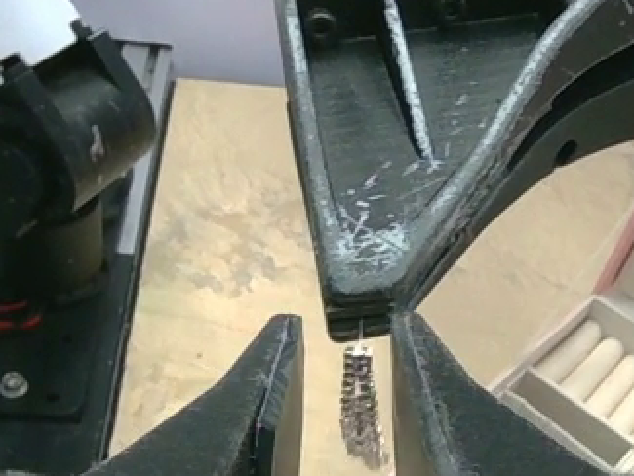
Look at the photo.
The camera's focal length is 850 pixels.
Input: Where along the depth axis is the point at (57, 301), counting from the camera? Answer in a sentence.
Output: In camera coordinates, the point at (57, 301) has a depth of 471 mm.
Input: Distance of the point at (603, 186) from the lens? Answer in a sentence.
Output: The point at (603, 186) is at a depth of 666 mm.
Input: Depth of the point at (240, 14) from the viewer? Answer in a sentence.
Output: In this image, the depth of the point at (240, 14) is roughly 708 mm.
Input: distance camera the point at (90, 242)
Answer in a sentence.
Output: The distance from the camera to the point at (90, 242) is 469 mm.
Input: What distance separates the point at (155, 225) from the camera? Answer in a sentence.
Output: The point at (155, 225) appears at a camera distance of 561 mm.
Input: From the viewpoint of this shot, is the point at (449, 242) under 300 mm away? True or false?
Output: True.
